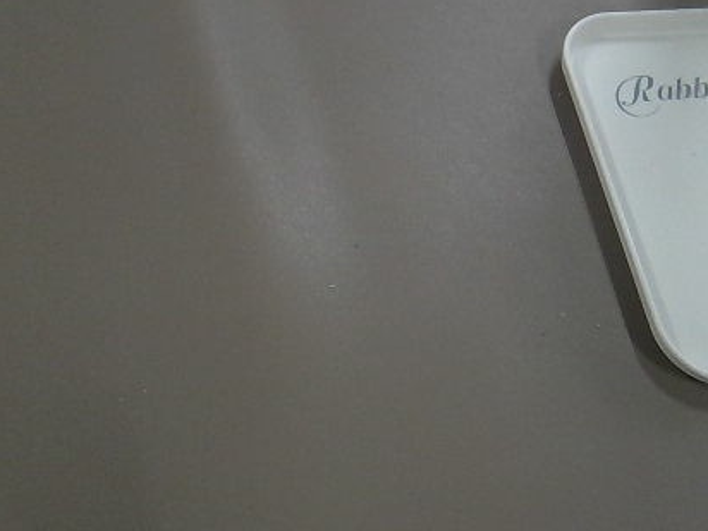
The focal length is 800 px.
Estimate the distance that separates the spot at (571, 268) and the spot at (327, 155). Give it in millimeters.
132 mm.

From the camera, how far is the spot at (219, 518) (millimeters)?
316 mm.

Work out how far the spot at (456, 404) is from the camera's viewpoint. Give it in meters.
0.347 m.

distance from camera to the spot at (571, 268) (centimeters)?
38.4 cm.

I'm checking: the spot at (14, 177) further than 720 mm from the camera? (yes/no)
No.

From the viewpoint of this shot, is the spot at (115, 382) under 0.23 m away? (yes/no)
No.

